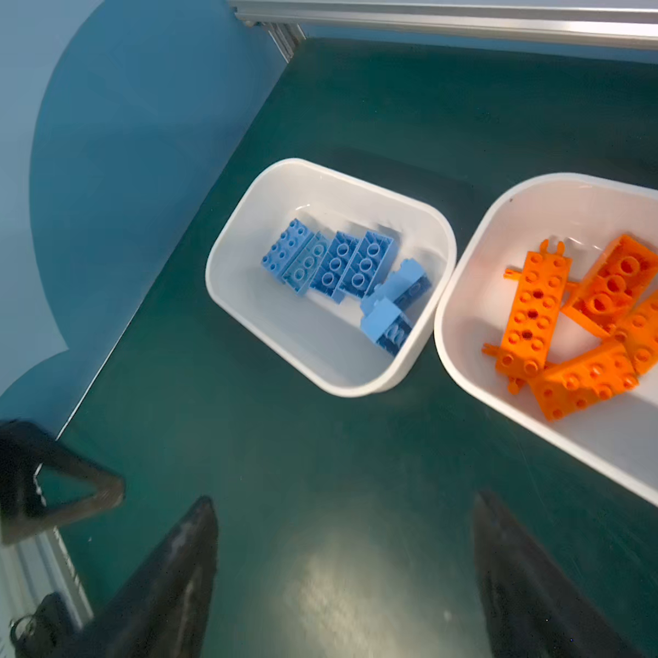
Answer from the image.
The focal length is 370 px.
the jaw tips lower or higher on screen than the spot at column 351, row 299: lower
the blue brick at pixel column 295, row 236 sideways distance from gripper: left 4.3 centimetres
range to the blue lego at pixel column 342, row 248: 37.9 centimetres
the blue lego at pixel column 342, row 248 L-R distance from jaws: right 0.9 centimetres
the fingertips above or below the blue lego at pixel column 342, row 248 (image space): below
